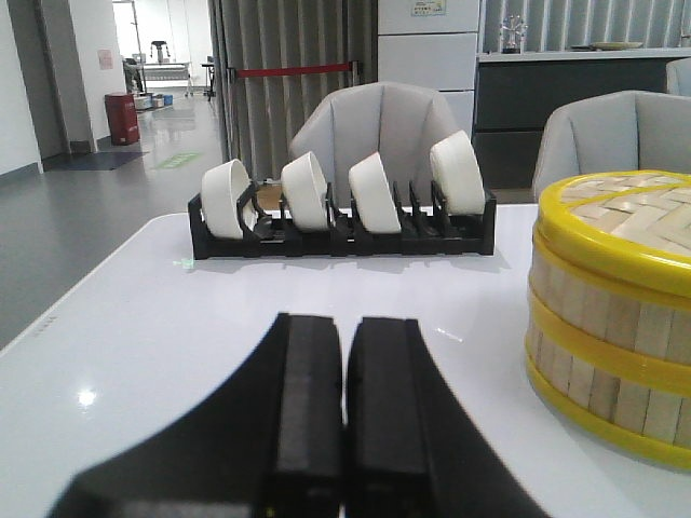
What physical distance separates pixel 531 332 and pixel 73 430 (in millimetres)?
370

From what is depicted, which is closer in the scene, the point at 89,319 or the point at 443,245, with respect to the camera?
the point at 89,319

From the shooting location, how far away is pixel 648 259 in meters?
0.32

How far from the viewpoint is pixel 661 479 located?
345 mm

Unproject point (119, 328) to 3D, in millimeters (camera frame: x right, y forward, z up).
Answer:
(-234, 550, -97)

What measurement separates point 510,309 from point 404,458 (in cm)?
52.2

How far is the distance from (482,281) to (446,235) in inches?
4.00

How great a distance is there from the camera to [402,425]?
8.5cm

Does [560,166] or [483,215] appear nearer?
[483,215]

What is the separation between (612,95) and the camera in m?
1.13

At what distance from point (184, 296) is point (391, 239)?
0.28 m

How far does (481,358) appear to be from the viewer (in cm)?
48.3

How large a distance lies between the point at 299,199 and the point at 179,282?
18.6 centimetres

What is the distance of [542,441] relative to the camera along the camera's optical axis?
1.250ft

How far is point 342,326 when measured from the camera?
54.4 cm

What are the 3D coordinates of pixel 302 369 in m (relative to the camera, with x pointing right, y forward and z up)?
(-0.008, 0.101, -0.026)

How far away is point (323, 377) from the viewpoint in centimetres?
10.0

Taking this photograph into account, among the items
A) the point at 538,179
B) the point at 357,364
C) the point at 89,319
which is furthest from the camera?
the point at 538,179

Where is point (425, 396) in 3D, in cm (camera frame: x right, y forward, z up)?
(1.4, 9.3, -2.8)

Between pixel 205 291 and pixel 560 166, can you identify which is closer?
pixel 205 291

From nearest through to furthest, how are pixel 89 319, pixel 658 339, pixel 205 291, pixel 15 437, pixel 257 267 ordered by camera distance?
1. pixel 658 339
2. pixel 15 437
3. pixel 89 319
4. pixel 205 291
5. pixel 257 267

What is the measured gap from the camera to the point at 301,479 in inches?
3.02

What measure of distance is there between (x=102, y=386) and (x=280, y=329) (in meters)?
0.41
